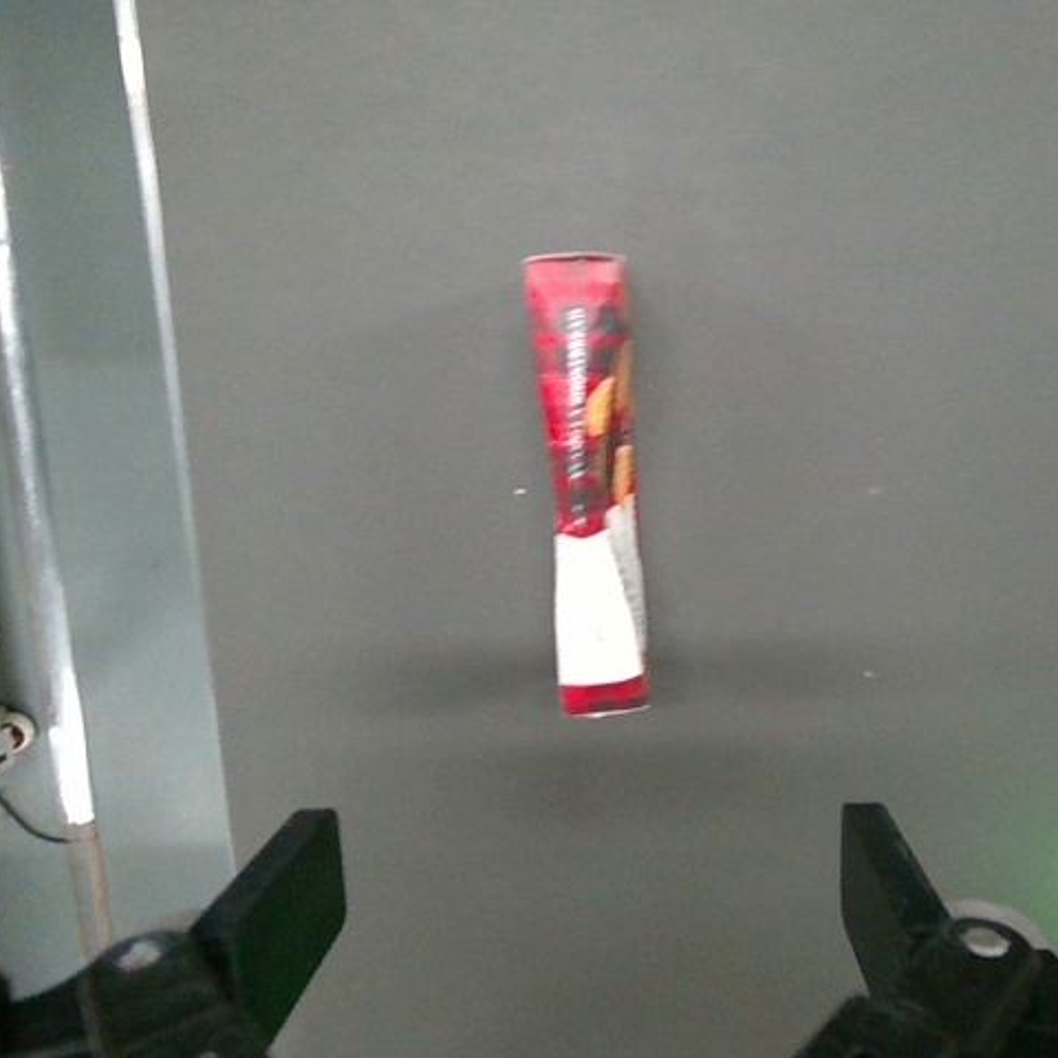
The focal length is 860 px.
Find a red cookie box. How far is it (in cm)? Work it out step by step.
Position in the image: (591, 488)
Edges: (572, 254), (612, 713)
Size in pixels = √((612 − 572)² + (713 − 254)²) = 461 px
Actual size ≈ 21.1 cm
Depth = focal length × actual size ÷ size in pixels = 860 × 21.1 ÷ 461 = 39.4 cm
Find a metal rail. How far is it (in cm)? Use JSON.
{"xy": [25, 441], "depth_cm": 118.7}
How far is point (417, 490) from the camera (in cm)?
48.4
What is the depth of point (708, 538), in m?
0.501
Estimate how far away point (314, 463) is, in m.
0.475
